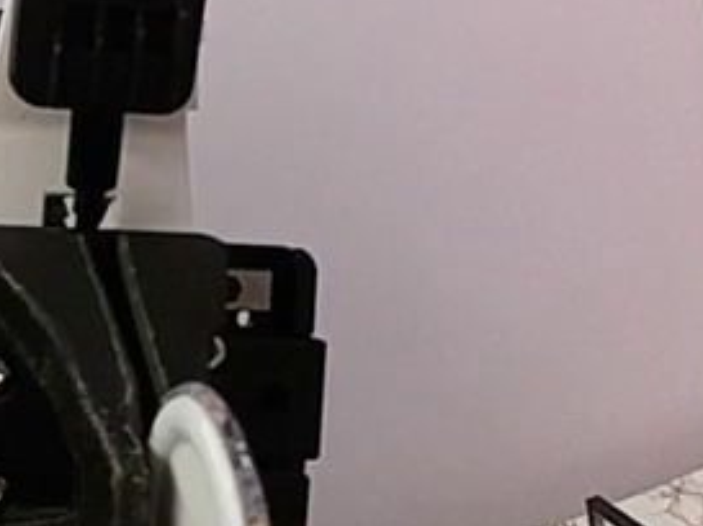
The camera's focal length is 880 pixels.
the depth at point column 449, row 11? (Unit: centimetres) ~69.9 centimetres
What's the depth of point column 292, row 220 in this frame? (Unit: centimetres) ~68.8 centimetres
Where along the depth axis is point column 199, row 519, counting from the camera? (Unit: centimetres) ~8.0 centimetres
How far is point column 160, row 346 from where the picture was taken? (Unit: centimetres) ~12.0 centimetres
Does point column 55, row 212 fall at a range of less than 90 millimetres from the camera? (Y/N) N
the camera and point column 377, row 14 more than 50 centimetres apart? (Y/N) Y
